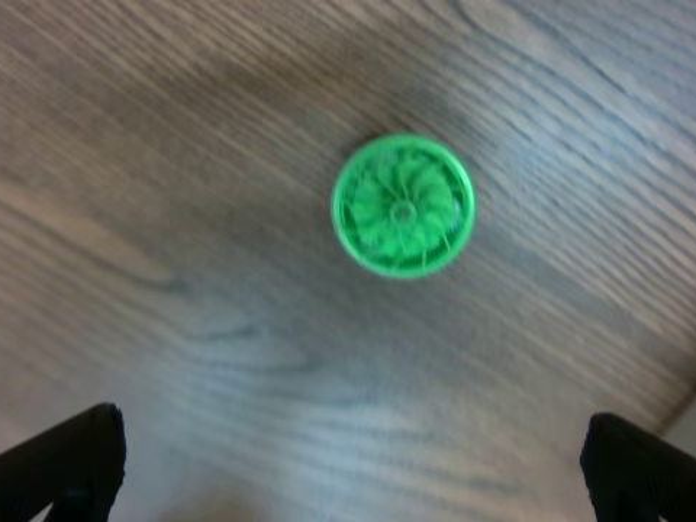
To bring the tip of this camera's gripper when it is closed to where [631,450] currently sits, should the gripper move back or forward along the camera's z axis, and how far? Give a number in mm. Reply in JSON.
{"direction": "back", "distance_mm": 17}

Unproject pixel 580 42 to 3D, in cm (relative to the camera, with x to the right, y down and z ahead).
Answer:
(8.4, -7.9, 16.8)

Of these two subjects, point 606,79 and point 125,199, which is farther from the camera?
point 125,199

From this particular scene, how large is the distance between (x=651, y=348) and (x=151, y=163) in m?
0.222

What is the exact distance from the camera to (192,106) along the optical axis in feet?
0.624

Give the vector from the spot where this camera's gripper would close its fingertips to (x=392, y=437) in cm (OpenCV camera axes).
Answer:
(1.9, 4.6, 11.9)

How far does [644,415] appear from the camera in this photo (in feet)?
0.647

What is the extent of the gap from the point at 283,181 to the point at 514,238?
9.6 centimetres

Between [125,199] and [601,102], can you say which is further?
[125,199]

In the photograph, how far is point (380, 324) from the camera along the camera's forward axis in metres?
0.202

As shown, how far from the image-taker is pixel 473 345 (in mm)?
199

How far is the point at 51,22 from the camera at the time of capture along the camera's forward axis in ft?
0.621

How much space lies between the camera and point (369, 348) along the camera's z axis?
0.674ft

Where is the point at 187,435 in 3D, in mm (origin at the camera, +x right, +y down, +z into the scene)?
(-77, 84, 227)

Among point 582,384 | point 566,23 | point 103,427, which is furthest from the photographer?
point 582,384

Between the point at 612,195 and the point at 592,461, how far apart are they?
122mm

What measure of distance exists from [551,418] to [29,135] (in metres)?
0.256

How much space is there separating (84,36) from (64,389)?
16.1 cm

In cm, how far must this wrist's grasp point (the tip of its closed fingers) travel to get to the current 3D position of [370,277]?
10.7

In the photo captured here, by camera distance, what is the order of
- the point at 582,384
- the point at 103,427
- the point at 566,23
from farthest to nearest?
the point at 582,384 > the point at 566,23 > the point at 103,427

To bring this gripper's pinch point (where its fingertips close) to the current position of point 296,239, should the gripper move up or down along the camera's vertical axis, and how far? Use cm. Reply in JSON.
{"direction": "up", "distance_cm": 4.3}

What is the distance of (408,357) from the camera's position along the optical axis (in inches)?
8.04

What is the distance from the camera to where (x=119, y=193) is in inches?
7.98

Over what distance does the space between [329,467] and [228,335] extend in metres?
0.079

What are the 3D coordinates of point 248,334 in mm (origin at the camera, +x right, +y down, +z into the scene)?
(-44, 33, 211)

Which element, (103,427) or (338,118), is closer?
(103,427)

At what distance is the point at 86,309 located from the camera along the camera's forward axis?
218mm
